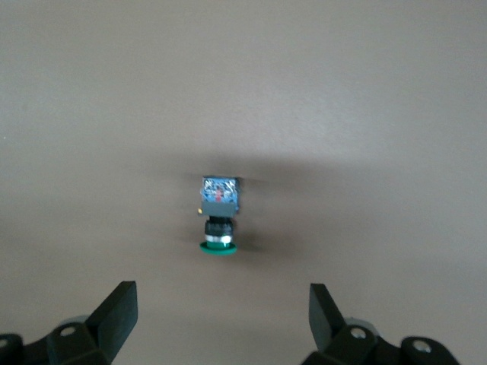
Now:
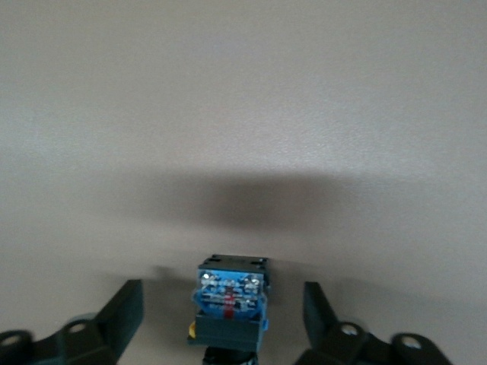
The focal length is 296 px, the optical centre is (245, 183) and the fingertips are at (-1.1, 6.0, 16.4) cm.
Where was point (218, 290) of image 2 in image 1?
[213, 188]
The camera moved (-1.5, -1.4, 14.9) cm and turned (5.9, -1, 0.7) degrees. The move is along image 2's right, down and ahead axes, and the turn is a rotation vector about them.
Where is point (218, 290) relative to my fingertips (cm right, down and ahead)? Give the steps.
Same point in image 1: (213, 188)
Lens distortion: small
Without the rotation = (213, 188) rotated by (-5.9, 1, -0.7) degrees = (218, 219)
Shift in y = 219 − 290 = -71 px
Pixels from centre = 219 − 183 = 36 px
Depth = (focal length × move down − pixels from centre × move ahead) / shift = (296 × (-1.4) − 36 × 14.9) / (-71) = (-414.4 − 536.4) / (-71) = -950.8 / (-71) = 13.4 cm
Right of the camera = (x − centre x) × depth / focal length = (218 − 245) × 13.4 / 296 = -1.2 cm
Down from the camera = (y − centre y) × depth / focal length = (290 − 183) × 13.4 / 296 = 4.8 cm
From the fingertips = (right, down, depth) − fingertips = (-1.2, 4.8, 13.4) − (-1.1, 6.0, 16.4) = (-0.1, -1.2, -3.0) cm
Between the fingers? maybe
